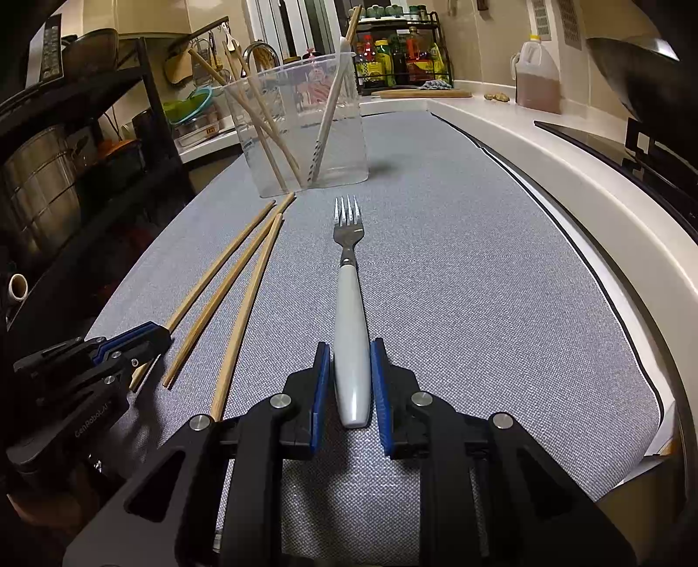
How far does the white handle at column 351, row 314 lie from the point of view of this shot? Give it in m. Approx. 0.142m.
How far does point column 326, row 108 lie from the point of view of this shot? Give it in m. Approx. 0.244m.
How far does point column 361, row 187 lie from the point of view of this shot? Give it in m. Approx. 0.281m.
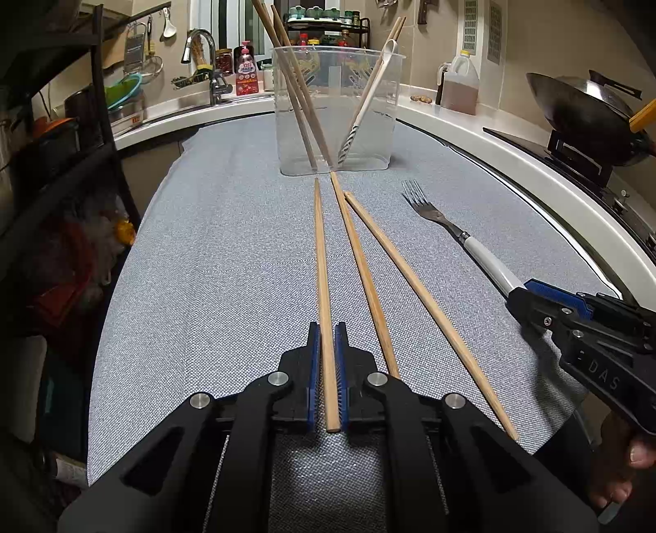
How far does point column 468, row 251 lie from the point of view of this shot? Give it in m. Approx. 0.184m.
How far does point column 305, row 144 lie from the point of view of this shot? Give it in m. Approx. 0.267m.
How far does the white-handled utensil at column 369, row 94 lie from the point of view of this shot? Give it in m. Approx. 0.242m.
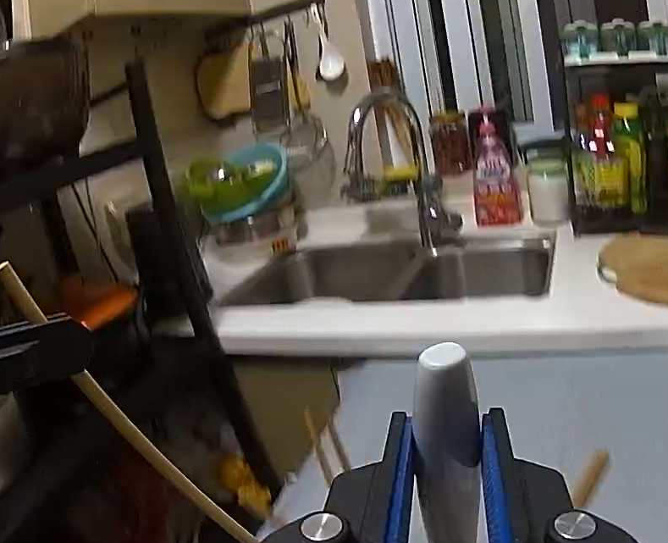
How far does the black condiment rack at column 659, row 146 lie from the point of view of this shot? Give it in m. Approx. 0.910m.
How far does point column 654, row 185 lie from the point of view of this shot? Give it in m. Approx. 0.930m.
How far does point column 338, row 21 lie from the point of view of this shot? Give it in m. Approx. 1.220m.
